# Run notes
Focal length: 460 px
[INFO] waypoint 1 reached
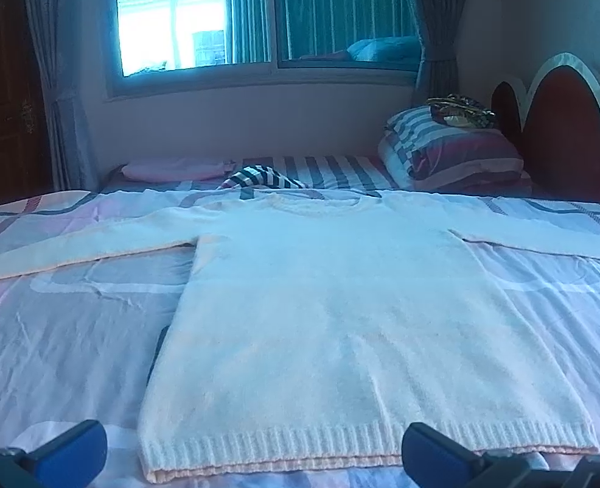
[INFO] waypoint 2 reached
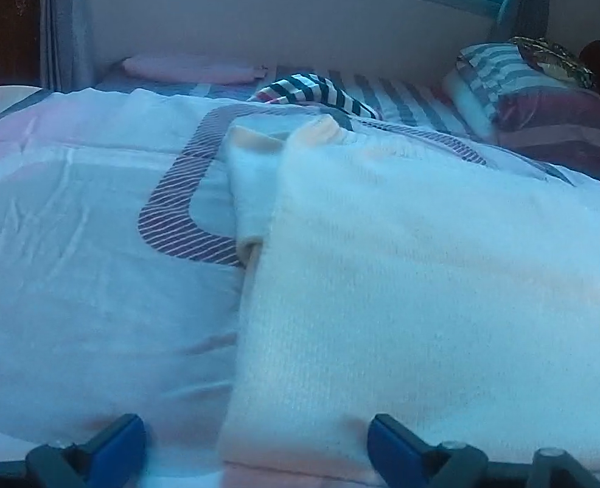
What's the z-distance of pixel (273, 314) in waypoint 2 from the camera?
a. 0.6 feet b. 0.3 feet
a
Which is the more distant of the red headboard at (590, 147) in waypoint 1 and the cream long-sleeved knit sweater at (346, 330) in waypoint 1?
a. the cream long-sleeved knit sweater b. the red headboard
b
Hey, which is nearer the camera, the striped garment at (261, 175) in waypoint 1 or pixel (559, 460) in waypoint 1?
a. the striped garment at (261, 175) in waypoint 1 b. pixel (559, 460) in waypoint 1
b
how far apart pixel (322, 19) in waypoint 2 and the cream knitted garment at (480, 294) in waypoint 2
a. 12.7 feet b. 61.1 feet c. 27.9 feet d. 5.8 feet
d
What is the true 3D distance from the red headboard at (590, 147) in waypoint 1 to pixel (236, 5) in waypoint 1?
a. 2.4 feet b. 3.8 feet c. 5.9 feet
c
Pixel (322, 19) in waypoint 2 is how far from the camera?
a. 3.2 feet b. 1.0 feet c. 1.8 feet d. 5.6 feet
d
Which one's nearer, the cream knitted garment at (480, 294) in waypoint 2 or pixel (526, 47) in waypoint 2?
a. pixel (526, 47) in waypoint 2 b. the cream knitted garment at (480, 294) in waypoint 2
b
